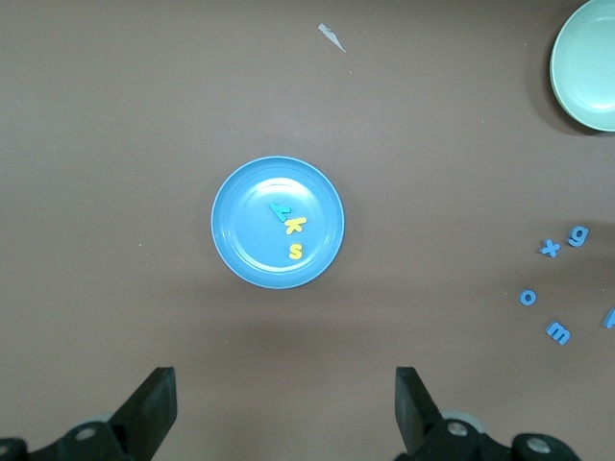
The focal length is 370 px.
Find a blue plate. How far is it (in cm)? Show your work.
Location: (240, 259)
Edges: (210, 222), (344, 222)
Size in pixels = 344 - 210 = 134 px
Actual size ≈ 19.8 cm
Distance from the camera = focal length · actual size / size in pixels = 370 · 19.8 / 134 = 54.7 cm
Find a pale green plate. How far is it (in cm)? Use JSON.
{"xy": [589, 60], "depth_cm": 56.3}
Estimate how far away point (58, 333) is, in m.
0.584
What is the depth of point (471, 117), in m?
0.570
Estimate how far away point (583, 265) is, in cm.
59.9
